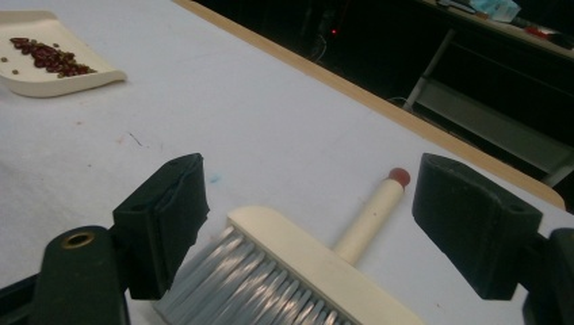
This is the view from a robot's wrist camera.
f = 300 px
What's the camera-distance offset of the surface at 278,35 beyond the surface at 184,244? Answer in metres. Tell me briefly. Close to 1.60 m.
Depth ordering question: the surface at 394,53 in front of the hand brush at 305,264 relative to the camera? (yes/no) No
The surface at 455,176 or the surface at 145,145: which one is nearer the camera? Answer in a sentence. The surface at 455,176 is nearer the lens.
